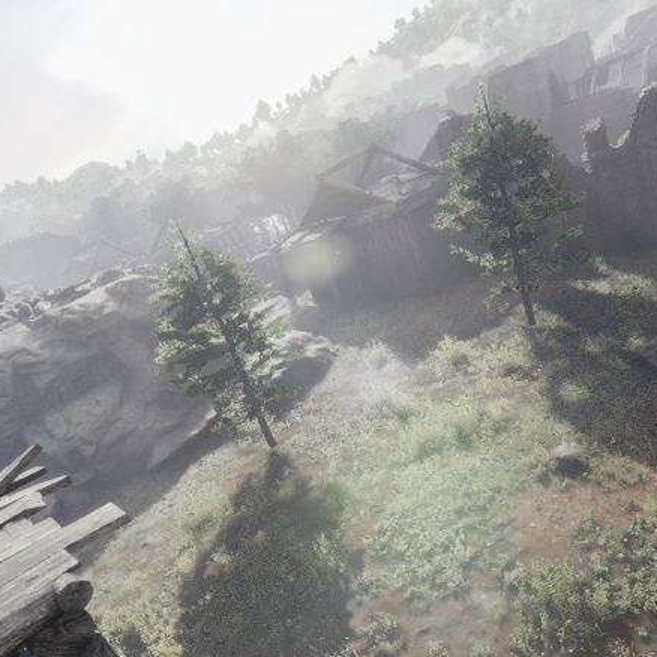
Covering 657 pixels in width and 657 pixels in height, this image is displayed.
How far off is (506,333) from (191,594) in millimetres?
14220

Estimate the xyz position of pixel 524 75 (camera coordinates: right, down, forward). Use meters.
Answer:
(16.18, -20.88, 38.46)

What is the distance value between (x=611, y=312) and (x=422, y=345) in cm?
736

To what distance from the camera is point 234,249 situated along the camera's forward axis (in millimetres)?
53195

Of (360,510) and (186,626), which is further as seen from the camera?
(360,510)

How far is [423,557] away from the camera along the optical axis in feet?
35.5

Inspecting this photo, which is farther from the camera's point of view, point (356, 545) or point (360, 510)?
point (360, 510)

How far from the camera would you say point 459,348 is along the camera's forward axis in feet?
61.3

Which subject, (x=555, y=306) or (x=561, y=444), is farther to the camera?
(x=555, y=306)

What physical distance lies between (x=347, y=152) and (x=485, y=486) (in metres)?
39.3

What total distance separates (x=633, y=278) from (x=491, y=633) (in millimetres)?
16757

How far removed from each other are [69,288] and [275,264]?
18.4 meters

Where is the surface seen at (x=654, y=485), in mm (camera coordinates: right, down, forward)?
(7143, 3413, 10438)

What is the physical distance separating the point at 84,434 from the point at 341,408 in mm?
9564

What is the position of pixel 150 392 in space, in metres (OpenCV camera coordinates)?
(-7.43, 2.64, 20.43)

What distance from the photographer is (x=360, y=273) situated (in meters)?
29.2

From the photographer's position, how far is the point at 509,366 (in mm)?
16120

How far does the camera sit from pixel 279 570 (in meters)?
11.7

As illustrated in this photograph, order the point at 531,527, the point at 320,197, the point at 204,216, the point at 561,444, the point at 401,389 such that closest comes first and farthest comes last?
the point at 531,527, the point at 561,444, the point at 401,389, the point at 320,197, the point at 204,216

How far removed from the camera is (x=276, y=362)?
20.9 metres

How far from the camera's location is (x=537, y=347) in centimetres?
1709

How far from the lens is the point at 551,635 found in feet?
27.6

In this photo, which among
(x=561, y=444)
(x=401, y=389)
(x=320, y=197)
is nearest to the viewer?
(x=561, y=444)
